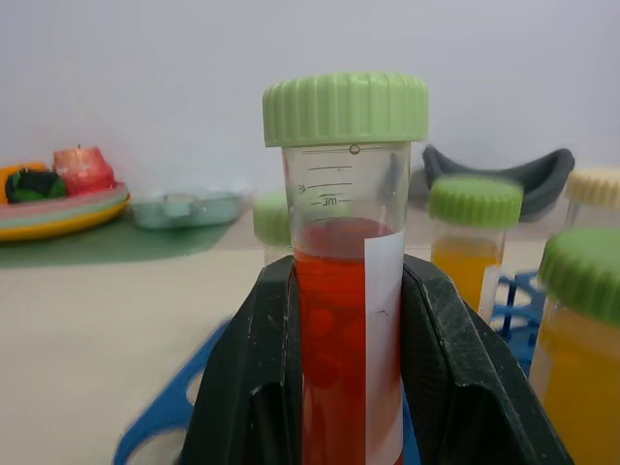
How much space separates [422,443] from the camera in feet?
0.227

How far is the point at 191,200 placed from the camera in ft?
1.595

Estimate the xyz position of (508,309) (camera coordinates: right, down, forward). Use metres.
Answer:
(0.107, 0.041, 0.209)

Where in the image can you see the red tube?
(344, 290)

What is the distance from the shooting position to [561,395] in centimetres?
10.6

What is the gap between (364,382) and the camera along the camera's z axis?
0.082m

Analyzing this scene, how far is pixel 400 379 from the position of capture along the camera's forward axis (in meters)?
0.087

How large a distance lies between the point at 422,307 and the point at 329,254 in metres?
0.021

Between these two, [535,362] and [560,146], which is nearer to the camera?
[535,362]

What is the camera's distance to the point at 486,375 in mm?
57

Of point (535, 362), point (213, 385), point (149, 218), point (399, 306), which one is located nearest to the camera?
point (213, 385)

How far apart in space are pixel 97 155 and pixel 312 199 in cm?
56.5

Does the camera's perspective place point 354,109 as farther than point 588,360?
No

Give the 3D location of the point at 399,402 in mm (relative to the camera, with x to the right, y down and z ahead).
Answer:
(20, 39, 89)

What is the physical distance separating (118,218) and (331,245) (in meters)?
0.543

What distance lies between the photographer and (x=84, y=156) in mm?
531

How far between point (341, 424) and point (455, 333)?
1.52 inches

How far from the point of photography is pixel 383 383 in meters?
0.083
